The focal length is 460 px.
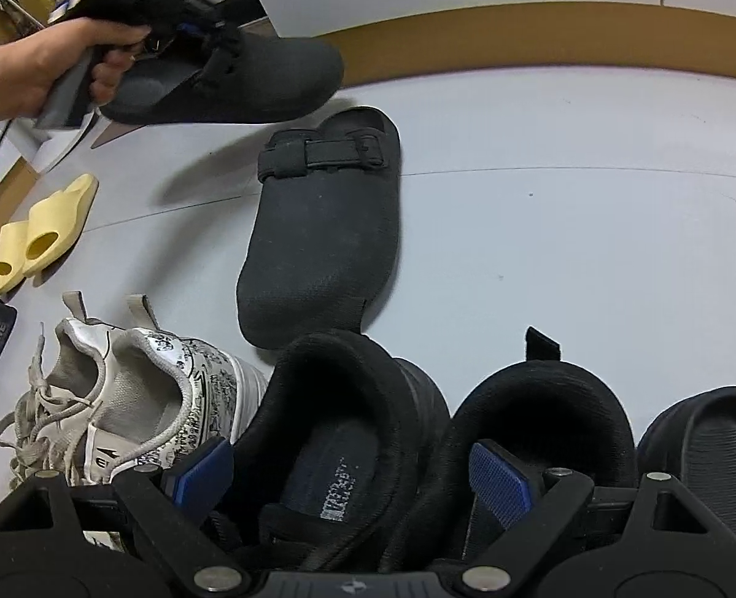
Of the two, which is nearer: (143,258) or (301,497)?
(301,497)

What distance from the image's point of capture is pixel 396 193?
392mm

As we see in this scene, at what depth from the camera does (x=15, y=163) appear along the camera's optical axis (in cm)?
93.0

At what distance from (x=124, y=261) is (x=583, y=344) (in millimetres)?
534

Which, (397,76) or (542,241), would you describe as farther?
(397,76)

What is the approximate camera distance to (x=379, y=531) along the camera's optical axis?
0.527 ft

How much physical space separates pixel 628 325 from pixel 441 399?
0.142m

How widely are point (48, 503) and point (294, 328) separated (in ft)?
0.796

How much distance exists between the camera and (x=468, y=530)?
19.1 centimetres

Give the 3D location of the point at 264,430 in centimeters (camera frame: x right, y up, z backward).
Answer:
(-5.5, -6.9, -23.1)

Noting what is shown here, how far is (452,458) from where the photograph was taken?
188mm

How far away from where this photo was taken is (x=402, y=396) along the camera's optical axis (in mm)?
208

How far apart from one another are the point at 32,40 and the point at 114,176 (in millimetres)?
544

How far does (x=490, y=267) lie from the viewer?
0.342m

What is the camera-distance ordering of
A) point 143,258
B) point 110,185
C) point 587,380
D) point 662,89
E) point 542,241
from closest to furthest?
point 587,380 → point 542,241 → point 662,89 → point 143,258 → point 110,185

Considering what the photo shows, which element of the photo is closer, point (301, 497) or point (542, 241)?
point (301, 497)

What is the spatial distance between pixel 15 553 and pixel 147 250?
539 mm

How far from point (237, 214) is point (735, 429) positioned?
0.498 m

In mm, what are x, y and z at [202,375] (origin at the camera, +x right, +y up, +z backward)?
(-100, -45, -261)

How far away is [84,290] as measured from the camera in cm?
53.8

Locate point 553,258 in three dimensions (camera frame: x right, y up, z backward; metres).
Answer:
(0.142, 0.033, -0.329)

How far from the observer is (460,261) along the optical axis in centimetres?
35.6

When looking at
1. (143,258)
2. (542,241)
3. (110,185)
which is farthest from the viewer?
(110,185)
